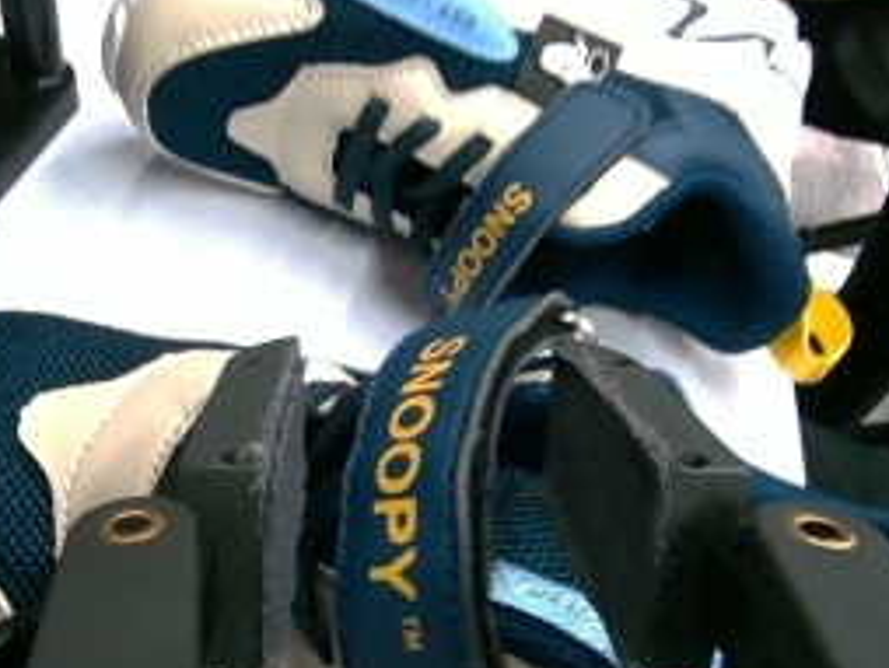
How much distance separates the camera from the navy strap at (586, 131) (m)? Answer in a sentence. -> In this image, the depth of the navy strap at (586, 131) is roughly 0.187 meters.
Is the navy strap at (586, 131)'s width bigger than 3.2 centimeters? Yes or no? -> No
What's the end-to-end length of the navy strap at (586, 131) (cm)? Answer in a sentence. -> The longest visible dimension of the navy strap at (586, 131) is 7.4 centimeters.
